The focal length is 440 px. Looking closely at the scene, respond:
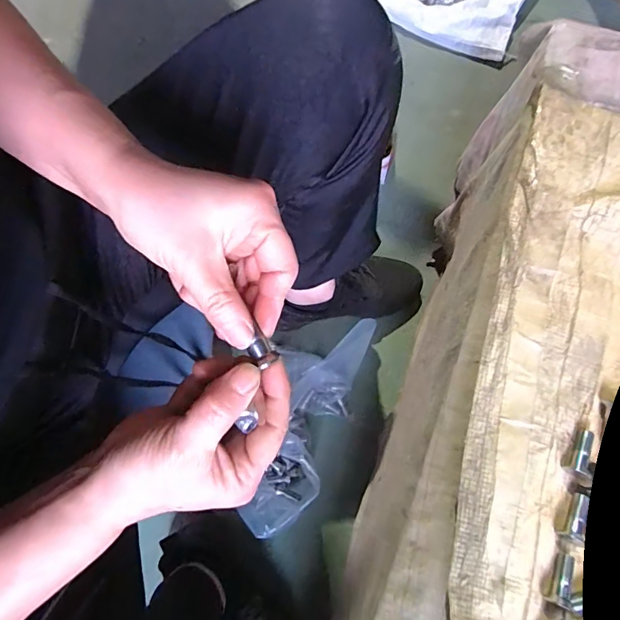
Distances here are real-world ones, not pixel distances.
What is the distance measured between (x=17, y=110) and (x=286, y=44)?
0.178m

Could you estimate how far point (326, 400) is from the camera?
62.5 centimetres

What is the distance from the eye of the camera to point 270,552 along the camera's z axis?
23.57 inches

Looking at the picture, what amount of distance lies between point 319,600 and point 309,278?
0.410 meters

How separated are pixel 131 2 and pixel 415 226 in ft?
2.414

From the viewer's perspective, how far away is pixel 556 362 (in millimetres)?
347

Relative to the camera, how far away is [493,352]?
1.144ft

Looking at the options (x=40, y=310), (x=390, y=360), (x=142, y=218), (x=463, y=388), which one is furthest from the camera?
(x=390, y=360)

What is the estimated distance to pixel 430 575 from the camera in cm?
32.5

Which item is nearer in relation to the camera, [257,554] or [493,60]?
[257,554]

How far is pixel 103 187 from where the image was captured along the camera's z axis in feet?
0.698

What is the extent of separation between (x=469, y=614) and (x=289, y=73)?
15.48 inches

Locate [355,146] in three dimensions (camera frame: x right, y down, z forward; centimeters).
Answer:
(3.6, -13.0, 34.7)

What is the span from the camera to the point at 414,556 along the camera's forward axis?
341 mm

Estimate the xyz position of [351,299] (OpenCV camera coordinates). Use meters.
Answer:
(0.059, -0.015, 0.617)

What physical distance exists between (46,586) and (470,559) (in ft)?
0.870

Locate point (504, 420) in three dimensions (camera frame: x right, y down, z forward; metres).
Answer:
(0.149, 0.084, 0.335)

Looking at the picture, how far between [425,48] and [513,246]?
0.614 m

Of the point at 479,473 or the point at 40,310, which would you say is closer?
the point at 40,310

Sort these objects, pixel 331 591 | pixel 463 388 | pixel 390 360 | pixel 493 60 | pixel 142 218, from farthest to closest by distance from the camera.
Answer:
pixel 493 60 → pixel 390 360 → pixel 331 591 → pixel 463 388 → pixel 142 218

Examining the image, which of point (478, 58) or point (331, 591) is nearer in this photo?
point (331, 591)

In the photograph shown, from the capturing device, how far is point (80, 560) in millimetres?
229

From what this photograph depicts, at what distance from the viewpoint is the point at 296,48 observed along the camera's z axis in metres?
0.304
